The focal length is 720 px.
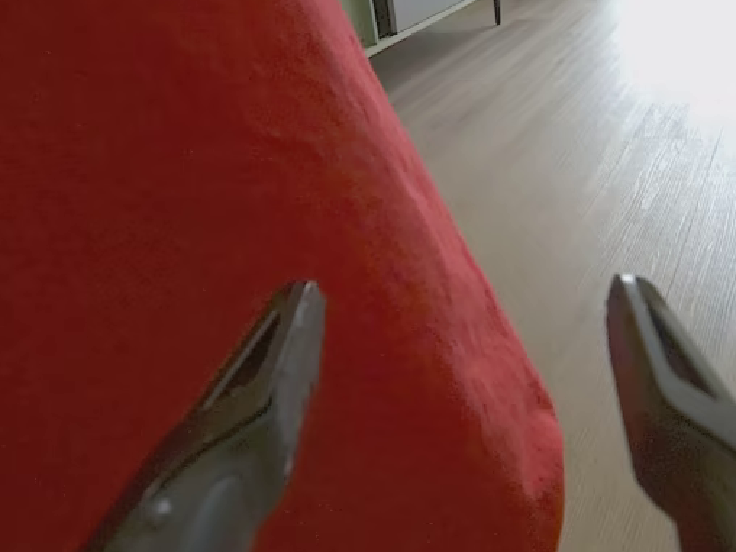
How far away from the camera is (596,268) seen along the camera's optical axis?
1.091 meters

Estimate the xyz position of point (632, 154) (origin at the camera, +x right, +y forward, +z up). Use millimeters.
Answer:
(554, 1437, 251)

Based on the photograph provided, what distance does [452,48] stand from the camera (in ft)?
7.854

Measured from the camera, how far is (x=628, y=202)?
126.0cm

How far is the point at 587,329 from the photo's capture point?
0.966 m

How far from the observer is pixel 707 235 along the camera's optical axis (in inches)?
43.90

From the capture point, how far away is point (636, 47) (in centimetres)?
210.0

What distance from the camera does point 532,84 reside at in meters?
1.922

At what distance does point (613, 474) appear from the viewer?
2.478ft

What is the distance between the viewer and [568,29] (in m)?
2.380

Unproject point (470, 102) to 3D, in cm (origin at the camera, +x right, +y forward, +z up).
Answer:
(27.6, 189.4, 46.9)
